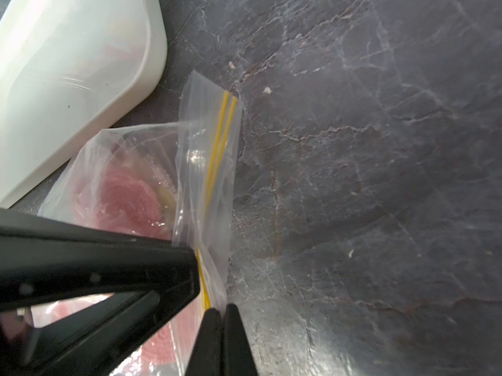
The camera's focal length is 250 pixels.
Determine the lateral and vertical displacement of the end effector required to align it with the white plastic tray @ <69, 66> in the gripper frame.
Left by 15.7 centimetres / up by 7.2 centimetres.
How far ahead of the fingertips is the white plastic tray @ <69, 66>, measured along the gripper's pointing direction?
Around 22.5 centimetres.
